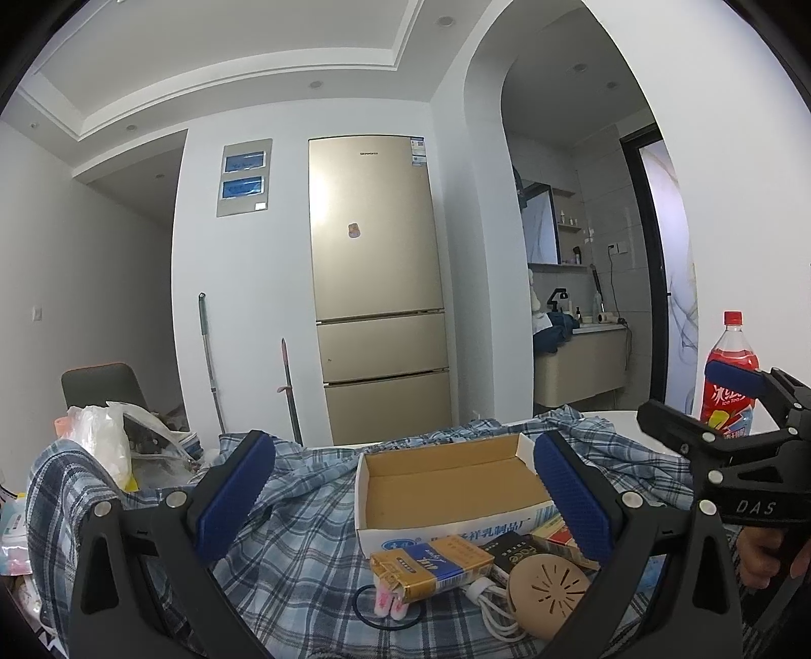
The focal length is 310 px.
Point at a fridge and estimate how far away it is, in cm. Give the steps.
Pixel: (375, 259)
Edges: (314, 293), (440, 280)
Span in pixels = sqrt((440 - 314)^2 + (293 - 280)^2) = 127 px
True span ≈ 51.4 cm
Depth = focal length * true span / span in pixels = 310 * 51.4 / 127 = 125.5 cm
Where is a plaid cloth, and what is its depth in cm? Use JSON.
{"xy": [294, 568], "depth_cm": 22.4}
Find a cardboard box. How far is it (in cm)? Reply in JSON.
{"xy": [420, 571], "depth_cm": 18.2}
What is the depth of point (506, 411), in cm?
147.7
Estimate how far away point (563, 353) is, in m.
1.478
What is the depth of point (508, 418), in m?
1.483
